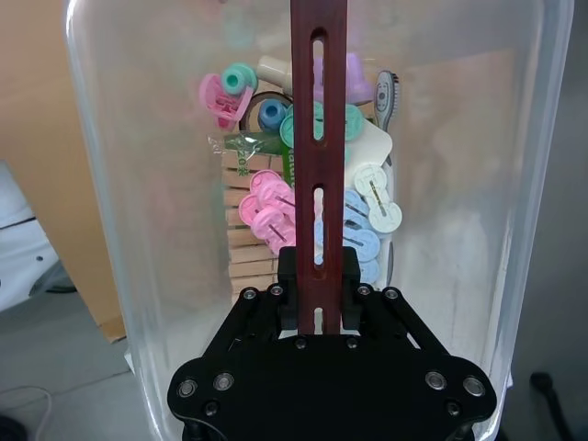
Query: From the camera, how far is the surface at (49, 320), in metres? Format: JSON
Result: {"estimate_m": 0.928}
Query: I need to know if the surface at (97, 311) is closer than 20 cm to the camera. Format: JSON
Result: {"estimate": false}
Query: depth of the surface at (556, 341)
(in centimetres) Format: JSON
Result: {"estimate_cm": 124.8}
